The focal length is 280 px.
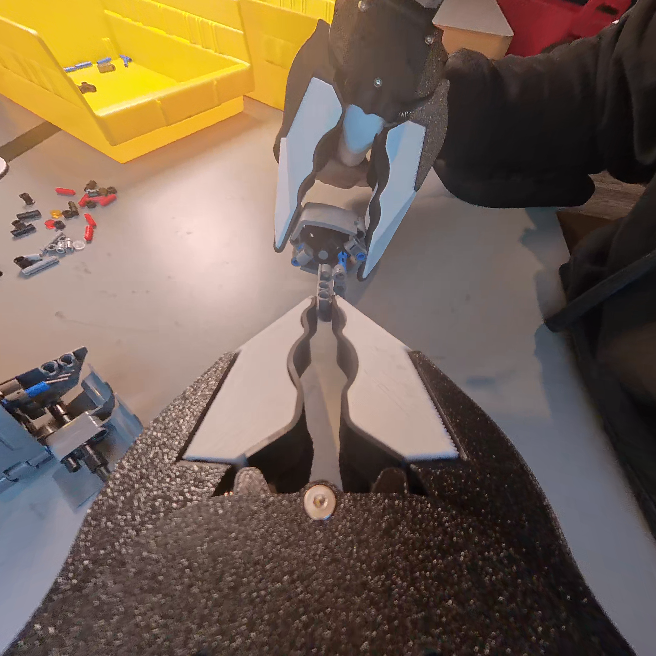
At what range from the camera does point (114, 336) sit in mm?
195

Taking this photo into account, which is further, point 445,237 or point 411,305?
point 445,237

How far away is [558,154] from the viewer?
0.894 ft

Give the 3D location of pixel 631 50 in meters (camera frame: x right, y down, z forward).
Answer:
(0.238, -0.218, 0.216)

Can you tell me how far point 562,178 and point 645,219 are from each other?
0.154 meters

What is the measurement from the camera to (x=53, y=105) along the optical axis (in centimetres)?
28.3

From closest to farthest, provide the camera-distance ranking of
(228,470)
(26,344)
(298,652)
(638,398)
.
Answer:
(298,652) → (228,470) → (638,398) → (26,344)

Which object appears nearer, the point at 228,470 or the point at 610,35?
the point at 228,470

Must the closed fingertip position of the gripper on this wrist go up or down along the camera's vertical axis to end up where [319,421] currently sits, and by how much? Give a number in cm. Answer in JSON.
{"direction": "down", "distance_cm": 7.3}

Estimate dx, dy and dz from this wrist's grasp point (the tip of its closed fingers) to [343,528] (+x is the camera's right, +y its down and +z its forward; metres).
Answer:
(0.003, 0.050, -0.104)

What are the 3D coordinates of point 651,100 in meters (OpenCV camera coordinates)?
(0.248, -0.174, 0.211)

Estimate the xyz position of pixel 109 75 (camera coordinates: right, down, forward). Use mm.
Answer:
(-322, -373, 406)

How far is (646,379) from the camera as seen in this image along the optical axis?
0.156 metres

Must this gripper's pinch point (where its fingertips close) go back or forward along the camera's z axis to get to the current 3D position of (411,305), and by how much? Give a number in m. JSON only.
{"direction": "forward", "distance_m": 0.075}

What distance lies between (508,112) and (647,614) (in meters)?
0.360

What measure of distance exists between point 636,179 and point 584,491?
29.5 centimetres

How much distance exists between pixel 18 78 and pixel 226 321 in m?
0.359

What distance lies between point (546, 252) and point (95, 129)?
459mm

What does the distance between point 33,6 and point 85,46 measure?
5.8cm

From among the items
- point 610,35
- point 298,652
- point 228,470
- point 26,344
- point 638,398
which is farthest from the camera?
point 610,35

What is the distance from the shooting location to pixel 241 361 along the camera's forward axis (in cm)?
9.2

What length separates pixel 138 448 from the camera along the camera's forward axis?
0.065 meters

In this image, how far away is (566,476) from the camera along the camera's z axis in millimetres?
166

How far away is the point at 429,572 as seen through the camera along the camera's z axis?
0.143ft

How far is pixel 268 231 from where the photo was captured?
0.263 metres

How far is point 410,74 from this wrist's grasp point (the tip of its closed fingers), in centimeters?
14.9

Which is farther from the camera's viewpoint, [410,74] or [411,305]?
[411,305]
